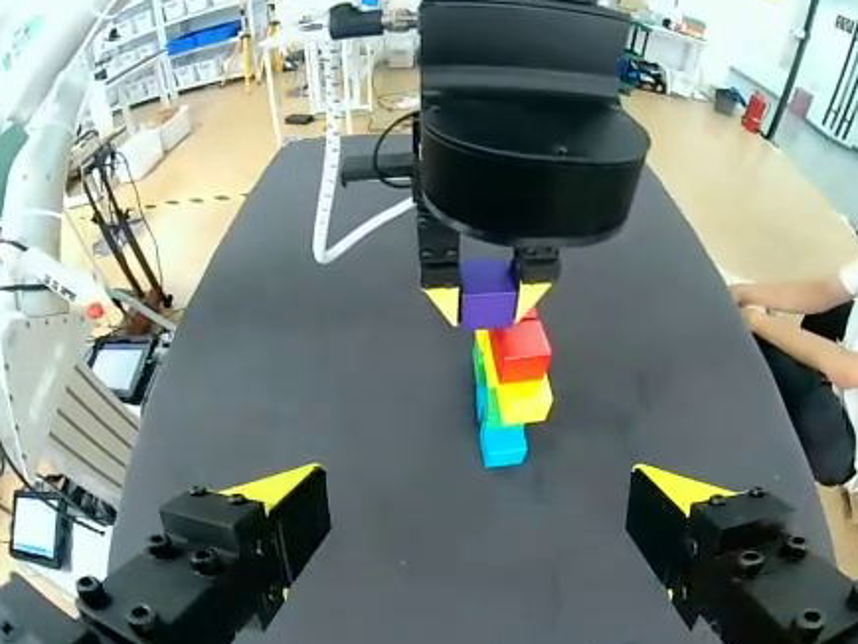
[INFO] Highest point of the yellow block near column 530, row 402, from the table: 86 millimetres
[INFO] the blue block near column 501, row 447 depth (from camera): 308 millimetres
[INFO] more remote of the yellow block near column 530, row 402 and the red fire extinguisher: the red fire extinguisher
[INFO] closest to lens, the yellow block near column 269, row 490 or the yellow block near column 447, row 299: the yellow block near column 269, row 490
